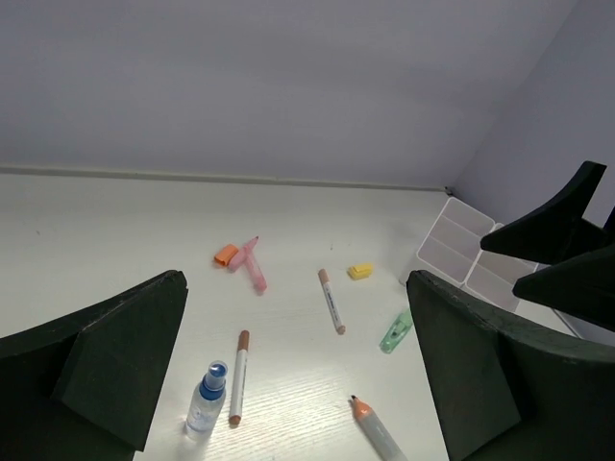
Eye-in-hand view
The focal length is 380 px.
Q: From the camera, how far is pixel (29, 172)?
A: Approx. 60.8 centimetres.
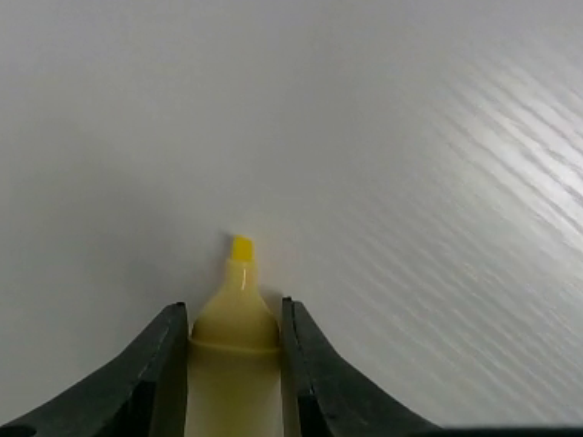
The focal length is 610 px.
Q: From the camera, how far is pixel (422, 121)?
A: Approx. 14.7 centimetres.
